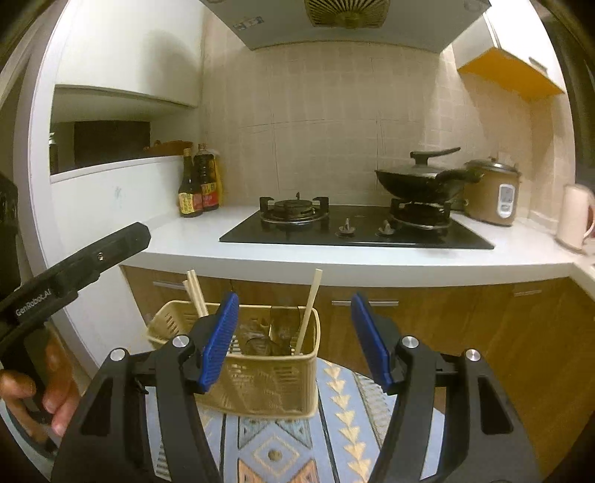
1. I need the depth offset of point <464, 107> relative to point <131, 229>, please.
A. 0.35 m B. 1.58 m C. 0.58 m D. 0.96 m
C
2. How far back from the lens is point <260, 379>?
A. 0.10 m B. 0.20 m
B
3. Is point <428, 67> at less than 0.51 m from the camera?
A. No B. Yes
A
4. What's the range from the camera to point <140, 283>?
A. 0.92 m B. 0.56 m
B
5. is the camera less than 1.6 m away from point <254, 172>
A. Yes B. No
A
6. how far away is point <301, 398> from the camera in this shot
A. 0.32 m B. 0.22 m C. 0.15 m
B
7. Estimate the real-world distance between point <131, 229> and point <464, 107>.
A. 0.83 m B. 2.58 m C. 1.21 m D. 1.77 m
C
